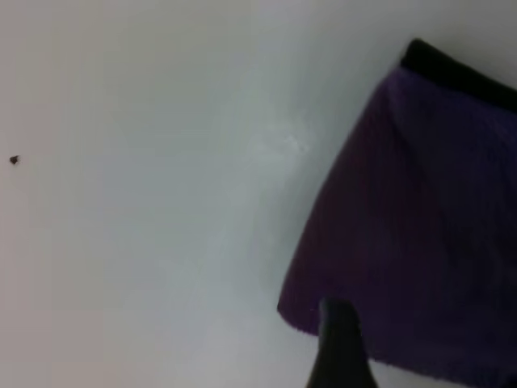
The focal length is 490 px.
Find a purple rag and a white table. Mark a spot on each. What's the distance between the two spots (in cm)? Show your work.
Purple rag: at (412, 226), depth ≈ 20.0 cm
White table: at (145, 242), depth ≈ 22.8 cm
Difference in the image plane ≈ 11.5 cm
Depth difference = 22.8 - 20.0 = 2.8 cm
Straight-line distance = √(difference in the image plane² + depth difference²) = √(11.5² + 2.8²) = 11.8 cm
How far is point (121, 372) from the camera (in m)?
0.237
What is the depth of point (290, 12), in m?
0.213
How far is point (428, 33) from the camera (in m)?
0.207
